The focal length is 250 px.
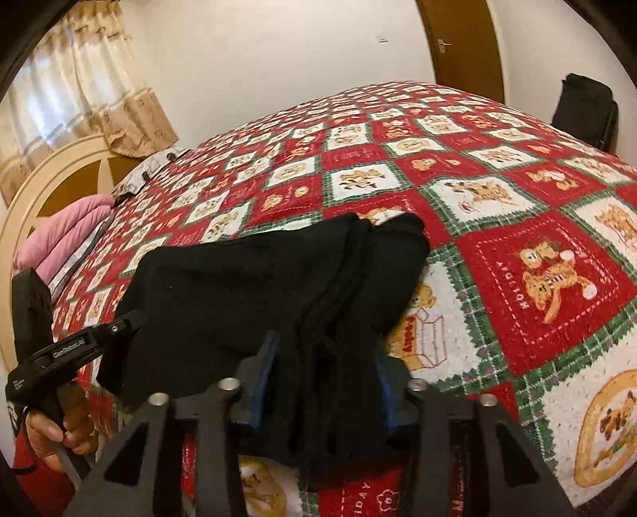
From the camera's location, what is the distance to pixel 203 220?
1.126ft

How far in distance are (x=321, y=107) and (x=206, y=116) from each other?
1.569 meters

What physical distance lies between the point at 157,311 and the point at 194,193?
406mm

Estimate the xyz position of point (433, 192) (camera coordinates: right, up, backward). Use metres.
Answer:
(0.096, 0.070, -0.186)

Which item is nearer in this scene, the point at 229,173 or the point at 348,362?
the point at 348,362

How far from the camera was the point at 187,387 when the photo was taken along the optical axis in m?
0.128

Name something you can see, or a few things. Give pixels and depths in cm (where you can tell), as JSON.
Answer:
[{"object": "cream headboard", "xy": [51, 175]}, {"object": "pink pillow", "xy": [68, 234]}, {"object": "pants", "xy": [247, 290], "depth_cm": 15.4}]

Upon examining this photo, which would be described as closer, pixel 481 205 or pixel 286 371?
pixel 286 371

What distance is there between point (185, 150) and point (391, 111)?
1.315 m

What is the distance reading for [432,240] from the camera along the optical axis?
152 millimetres

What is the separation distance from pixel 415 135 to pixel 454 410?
0.420m

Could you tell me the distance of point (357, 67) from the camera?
1.549 metres

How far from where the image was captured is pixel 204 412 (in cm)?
6.2

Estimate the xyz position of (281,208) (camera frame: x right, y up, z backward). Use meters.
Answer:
(-0.044, 0.072, -0.262)

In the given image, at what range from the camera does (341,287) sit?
138 mm

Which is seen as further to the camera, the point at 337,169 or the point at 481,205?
the point at 337,169

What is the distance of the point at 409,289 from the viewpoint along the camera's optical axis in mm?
134

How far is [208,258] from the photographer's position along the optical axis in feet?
0.566
